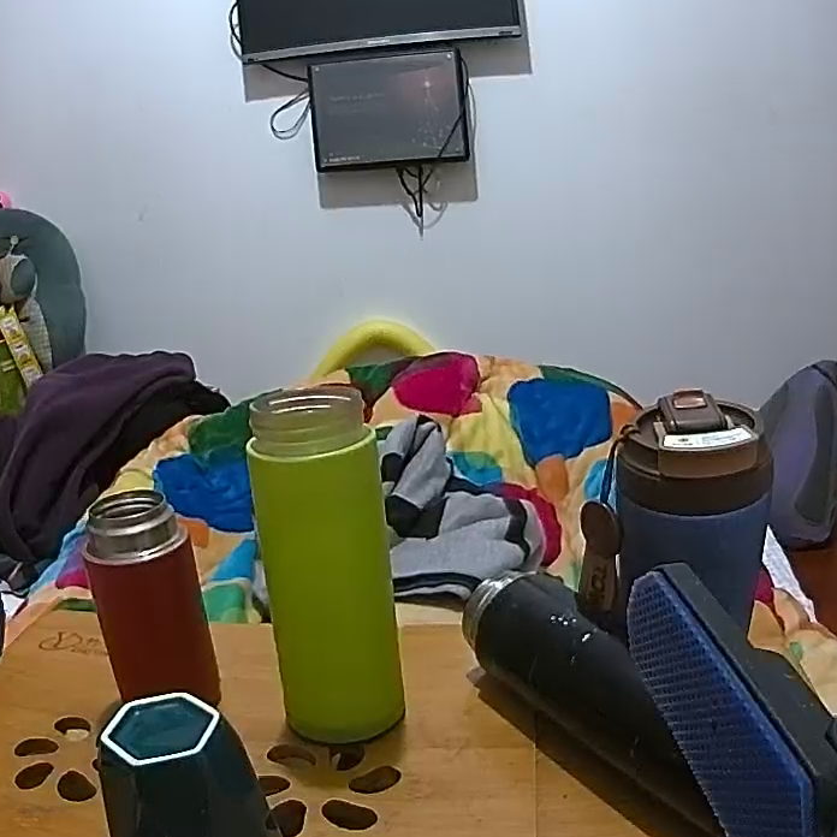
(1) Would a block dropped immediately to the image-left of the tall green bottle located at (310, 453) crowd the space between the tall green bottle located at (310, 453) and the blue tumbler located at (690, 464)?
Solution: no
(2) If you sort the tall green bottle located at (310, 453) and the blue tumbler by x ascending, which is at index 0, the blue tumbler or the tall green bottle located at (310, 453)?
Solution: the tall green bottle
